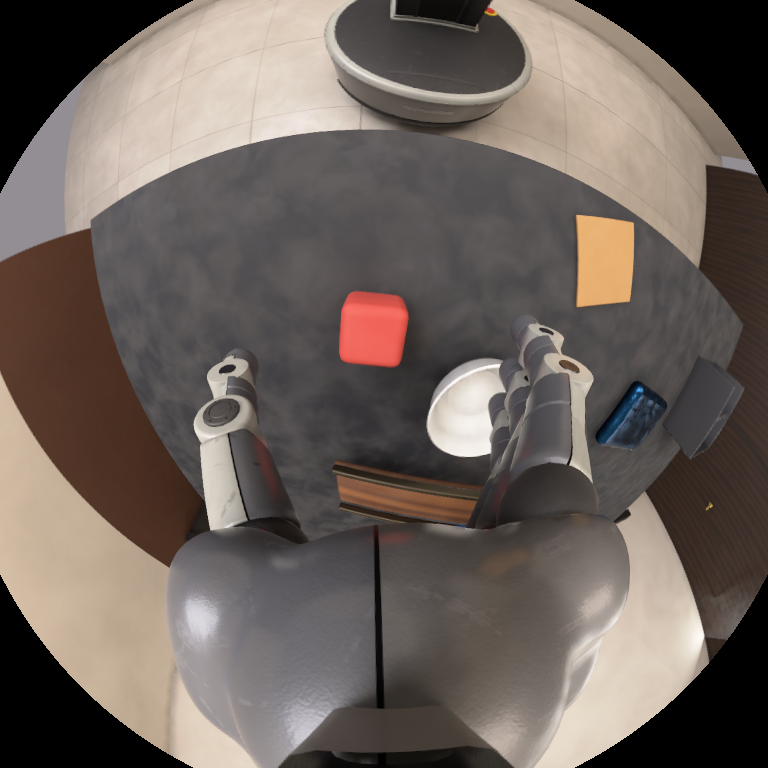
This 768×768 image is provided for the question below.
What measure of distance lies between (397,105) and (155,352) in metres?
0.82

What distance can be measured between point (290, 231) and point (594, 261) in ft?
0.98

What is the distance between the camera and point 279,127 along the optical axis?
20.70 inches

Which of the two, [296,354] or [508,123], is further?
[508,123]

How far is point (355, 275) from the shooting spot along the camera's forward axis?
0.679ft

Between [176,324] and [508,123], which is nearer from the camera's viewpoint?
[176,324]

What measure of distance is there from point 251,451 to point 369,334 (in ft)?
0.41

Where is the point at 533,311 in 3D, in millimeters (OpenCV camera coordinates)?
(151, -73, 224)

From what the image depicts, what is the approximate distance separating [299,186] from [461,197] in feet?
0.44

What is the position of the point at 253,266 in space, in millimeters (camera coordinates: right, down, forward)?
(-118, -106, 196)

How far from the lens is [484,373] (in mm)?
257

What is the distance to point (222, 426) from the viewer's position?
0.287 feet

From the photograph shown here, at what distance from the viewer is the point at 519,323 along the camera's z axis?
136 millimetres

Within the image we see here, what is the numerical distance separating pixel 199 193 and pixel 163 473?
1136 millimetres

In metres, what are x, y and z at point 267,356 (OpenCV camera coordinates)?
(-0.121, -0.029, 0.248)

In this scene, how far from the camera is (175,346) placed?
0.770 feet

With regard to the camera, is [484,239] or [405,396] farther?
[405,396]

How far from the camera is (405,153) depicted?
0.15m

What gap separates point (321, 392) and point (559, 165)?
3.886 ft

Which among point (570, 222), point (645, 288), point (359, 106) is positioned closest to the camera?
point (570, 222)

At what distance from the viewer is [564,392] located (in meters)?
0.07

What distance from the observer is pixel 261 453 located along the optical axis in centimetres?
8.5

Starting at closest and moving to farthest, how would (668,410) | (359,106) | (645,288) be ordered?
1. (645,288)
2. (668,410)
3. (359,106)
